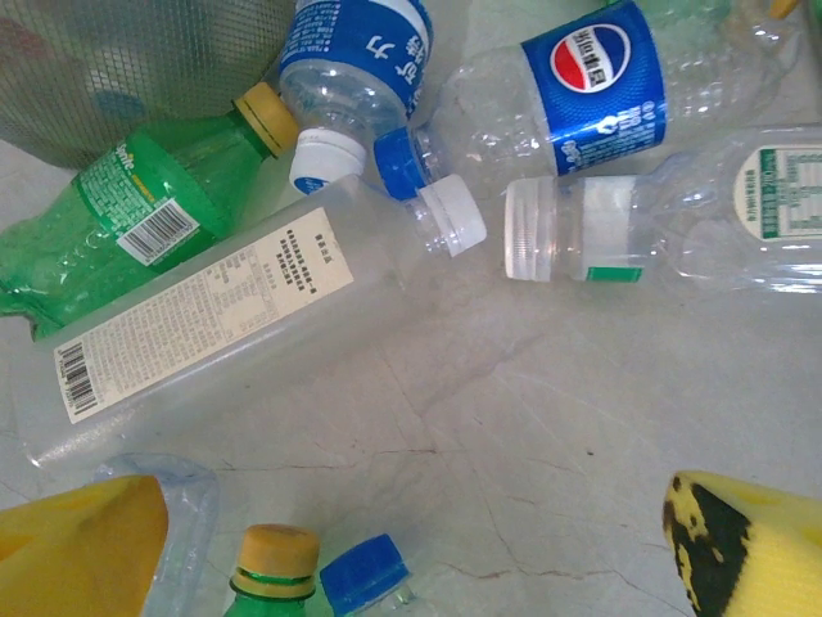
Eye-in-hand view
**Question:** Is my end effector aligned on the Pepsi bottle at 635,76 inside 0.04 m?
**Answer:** no

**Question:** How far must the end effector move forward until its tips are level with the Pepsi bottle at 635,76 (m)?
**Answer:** about 0.129 m

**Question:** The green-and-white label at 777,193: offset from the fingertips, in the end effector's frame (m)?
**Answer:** 0.112 m to the right, 0.037 m up, 0.085 m forward

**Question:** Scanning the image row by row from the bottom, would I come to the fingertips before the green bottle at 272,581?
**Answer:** no

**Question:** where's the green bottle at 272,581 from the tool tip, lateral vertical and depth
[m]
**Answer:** 0.049 m to the left, 0.095 m down, 0.051 m forward

